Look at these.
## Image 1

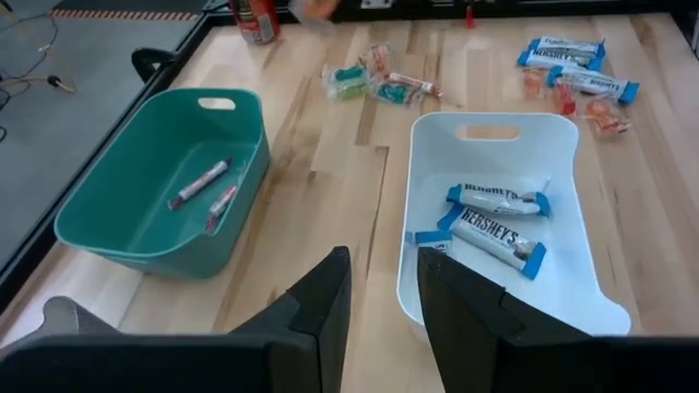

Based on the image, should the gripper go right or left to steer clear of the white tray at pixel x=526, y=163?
left

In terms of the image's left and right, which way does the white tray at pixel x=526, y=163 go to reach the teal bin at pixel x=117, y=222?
left

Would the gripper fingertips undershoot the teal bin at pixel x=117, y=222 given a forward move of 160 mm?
yes

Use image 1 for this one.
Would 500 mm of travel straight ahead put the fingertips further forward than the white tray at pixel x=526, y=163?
yes

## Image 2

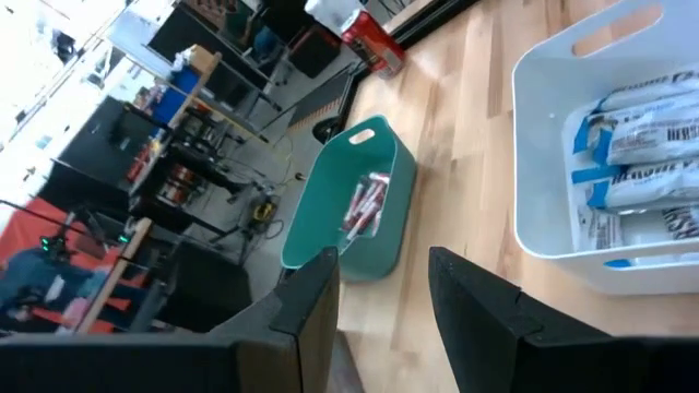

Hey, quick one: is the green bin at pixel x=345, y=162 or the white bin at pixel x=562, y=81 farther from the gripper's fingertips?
the green bin

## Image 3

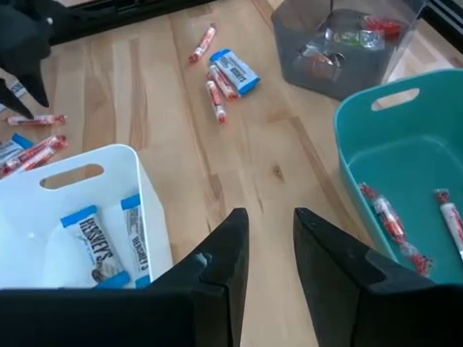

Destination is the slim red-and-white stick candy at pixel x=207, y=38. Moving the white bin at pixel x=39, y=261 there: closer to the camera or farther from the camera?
farther

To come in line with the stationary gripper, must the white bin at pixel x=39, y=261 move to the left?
no

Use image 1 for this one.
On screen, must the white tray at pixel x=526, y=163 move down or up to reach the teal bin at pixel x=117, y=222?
down

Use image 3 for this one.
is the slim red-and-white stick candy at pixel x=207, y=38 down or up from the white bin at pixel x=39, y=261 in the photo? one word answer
up

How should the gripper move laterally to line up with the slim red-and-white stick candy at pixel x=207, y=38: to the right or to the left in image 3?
left

